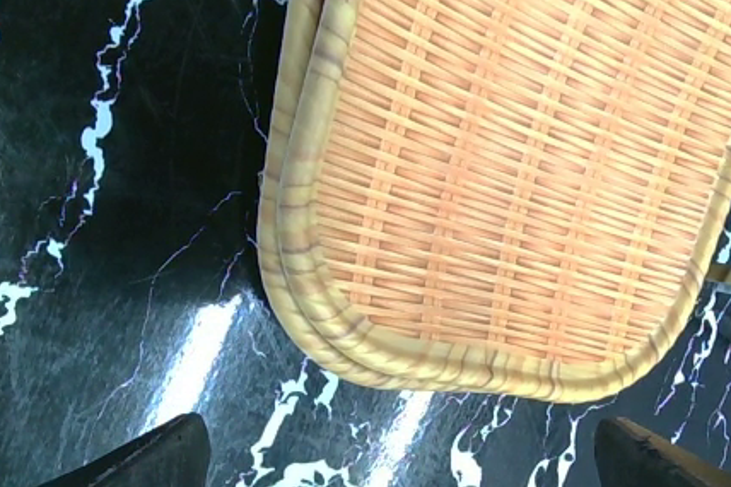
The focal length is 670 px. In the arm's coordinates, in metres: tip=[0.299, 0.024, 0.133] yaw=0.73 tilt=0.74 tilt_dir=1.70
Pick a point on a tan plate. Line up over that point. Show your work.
Tan plate: pixel (532, 106)
Going straight down, the gripper lands at: (259, 314)
Gap right in the image ~ 0.103 m
Gap up in the image ~ 0.078 m
Image right, in the arm's axes = (cos(yaw), sin(yaw)) = (cos(0.73), sin(0.73)) = (0.745, 0.667)
Image up, in the arm's axes = (-sin(yaw), cos(yaw)) = (-0.667, 0.745)
Move = gap right * image right + gap up * image up = 0.103 * (0.745, 0.667) + 0.078 * (-0.667, 0.745) = (0.025, 0.127) m
New position = tip + move = (0.299, 0.024) + (0.025, 0.127) = (0.324, 0.151) m
Length of the move = sqrt(0.025**2 + 0.127**2) = 0.129 m
Lined up to begin with (within 0.02 m)? 0.129 >= 0.02, so no
